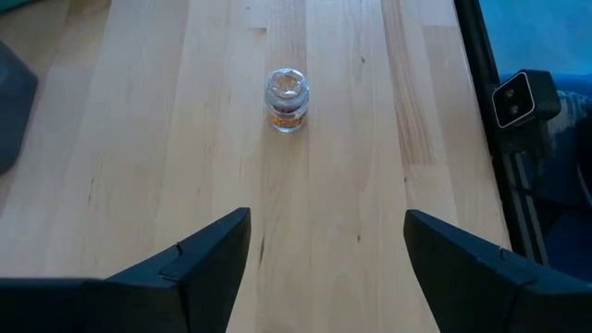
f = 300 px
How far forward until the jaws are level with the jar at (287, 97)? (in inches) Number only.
6.7
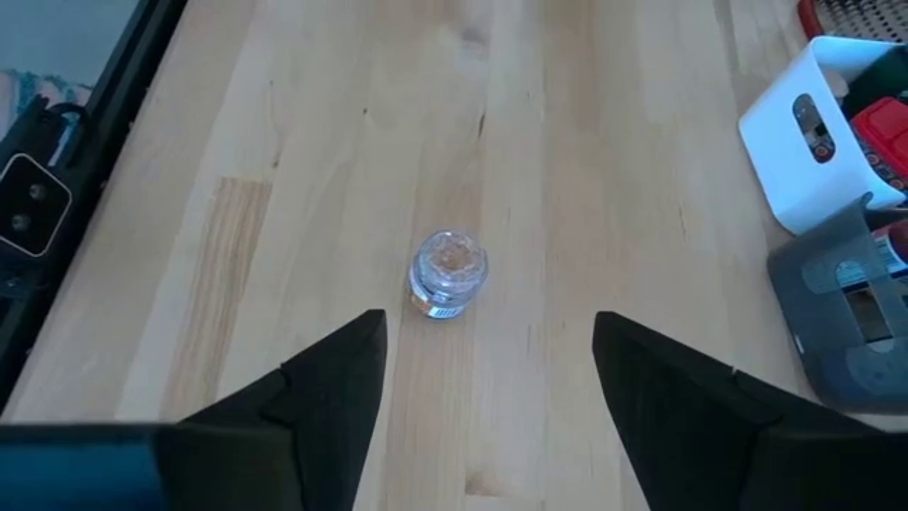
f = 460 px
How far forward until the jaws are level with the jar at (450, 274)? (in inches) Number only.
5.0
